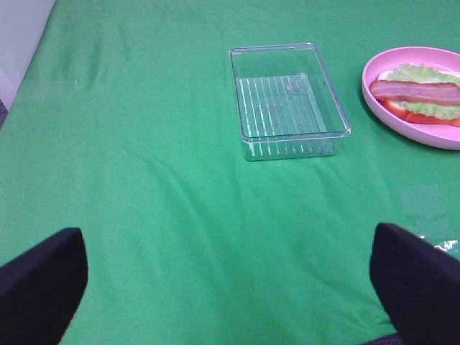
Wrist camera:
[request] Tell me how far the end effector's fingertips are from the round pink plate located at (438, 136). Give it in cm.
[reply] 42
